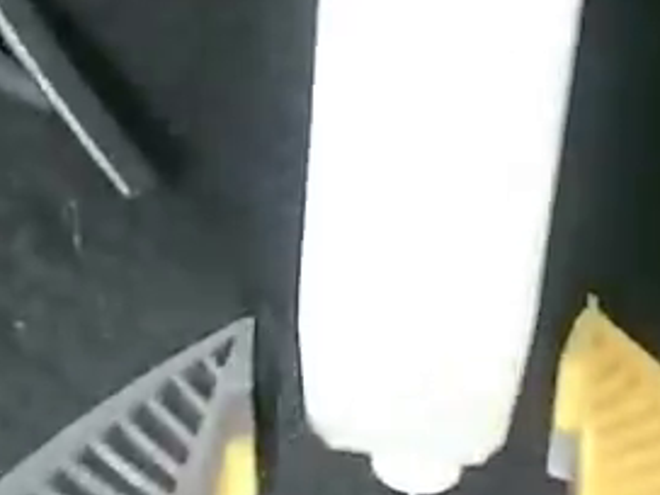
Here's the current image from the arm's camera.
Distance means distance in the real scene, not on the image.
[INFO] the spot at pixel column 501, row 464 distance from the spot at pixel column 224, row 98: 5 centimetres
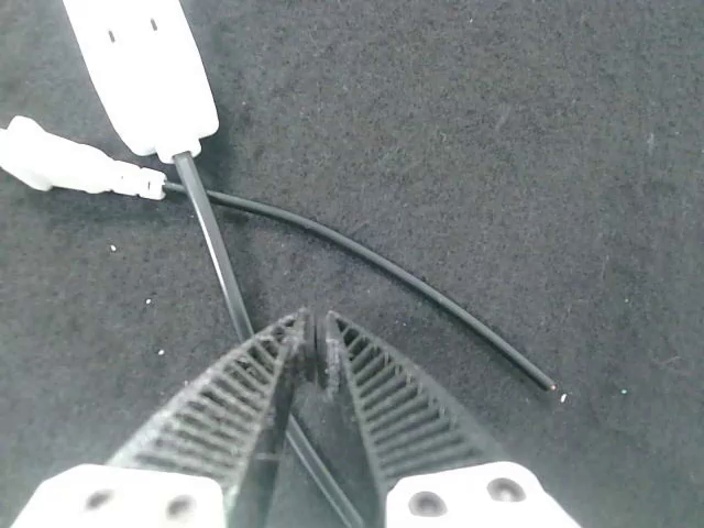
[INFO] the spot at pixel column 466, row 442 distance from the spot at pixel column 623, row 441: 9 centimetres
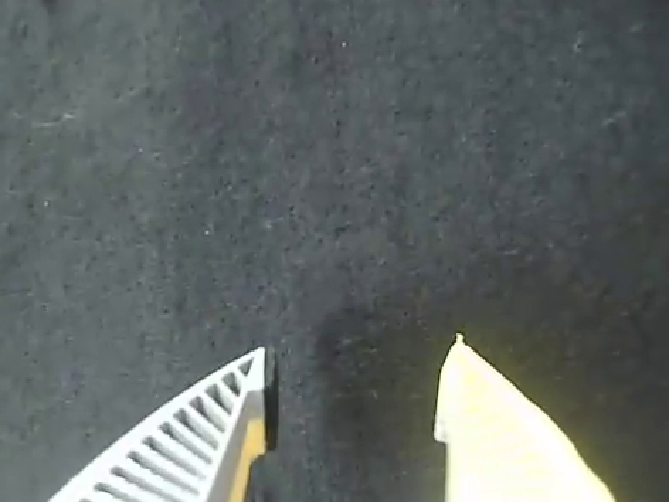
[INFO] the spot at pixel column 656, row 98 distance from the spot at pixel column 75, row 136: 12 centimetres
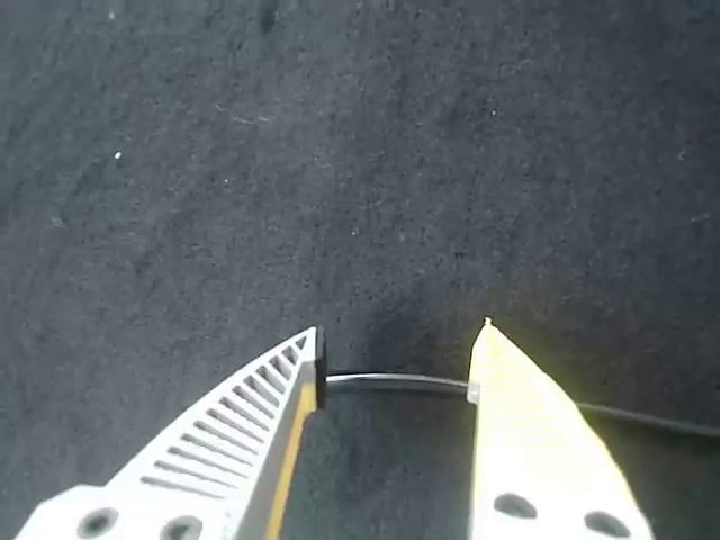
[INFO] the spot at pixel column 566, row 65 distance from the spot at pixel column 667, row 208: 4 centimetres
